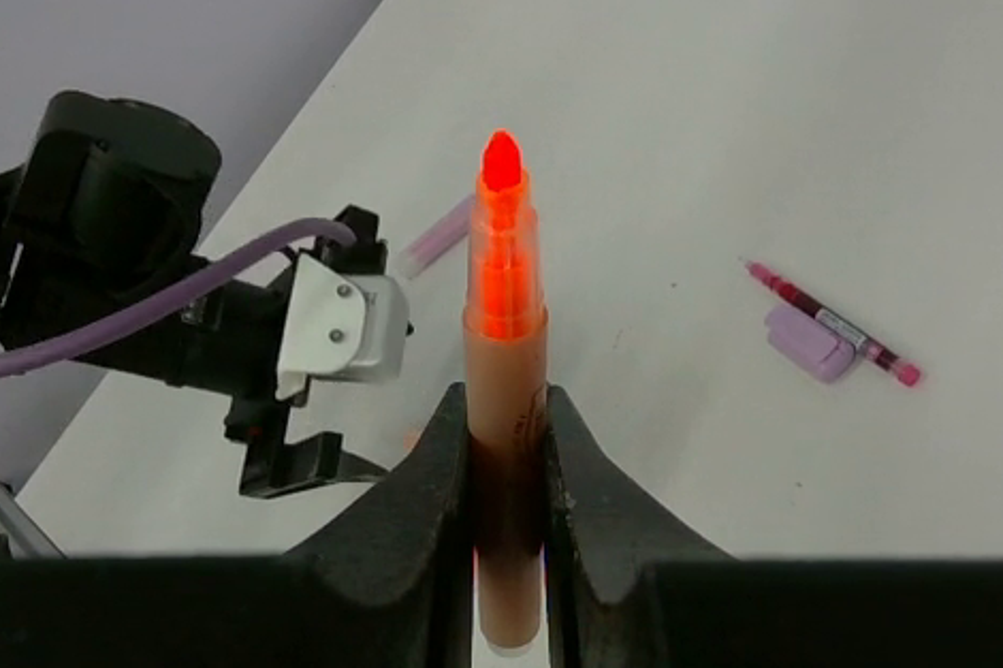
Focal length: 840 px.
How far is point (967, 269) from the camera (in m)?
0.40
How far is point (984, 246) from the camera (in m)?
0.41
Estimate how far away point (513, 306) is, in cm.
10.4
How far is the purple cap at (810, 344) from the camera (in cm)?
41.1
